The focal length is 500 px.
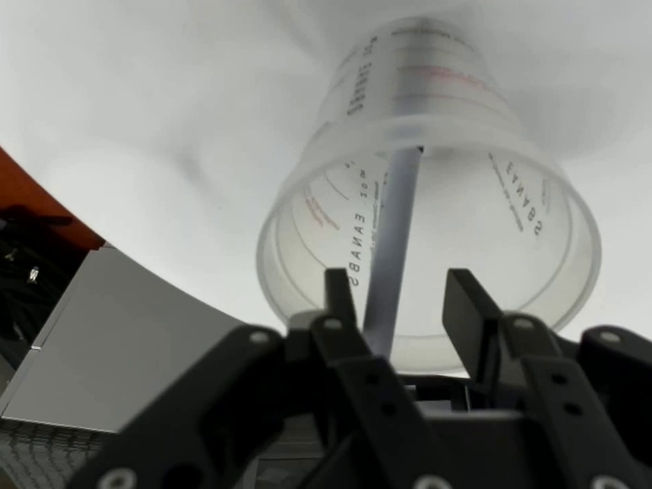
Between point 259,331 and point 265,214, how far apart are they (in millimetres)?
170

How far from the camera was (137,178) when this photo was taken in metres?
0.272

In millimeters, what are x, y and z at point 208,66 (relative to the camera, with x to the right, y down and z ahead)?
(-53, -80, 224)

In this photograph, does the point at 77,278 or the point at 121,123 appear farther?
the point at 77,278

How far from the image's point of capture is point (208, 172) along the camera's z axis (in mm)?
266

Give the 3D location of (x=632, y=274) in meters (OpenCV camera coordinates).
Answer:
(0.177, 0.018, 0.298)

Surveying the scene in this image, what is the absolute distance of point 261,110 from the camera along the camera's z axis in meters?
0.238

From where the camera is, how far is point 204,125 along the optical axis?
246 millimetres

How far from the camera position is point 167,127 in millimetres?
248

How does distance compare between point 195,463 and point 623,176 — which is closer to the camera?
point 195,463

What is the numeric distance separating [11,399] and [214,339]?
41.4 centimetres

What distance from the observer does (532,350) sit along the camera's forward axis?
0.382 ft

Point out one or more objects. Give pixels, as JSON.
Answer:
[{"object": "grey-lilac pen", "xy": [392, 250]}, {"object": "clear cup", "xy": [481, 225]}]

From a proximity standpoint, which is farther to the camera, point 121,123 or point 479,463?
point 121,123

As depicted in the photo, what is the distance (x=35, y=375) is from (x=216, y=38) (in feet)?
3.294

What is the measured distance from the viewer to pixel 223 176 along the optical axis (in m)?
0.267

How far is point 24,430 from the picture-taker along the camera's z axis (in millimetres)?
915

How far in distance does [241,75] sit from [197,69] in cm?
2.0
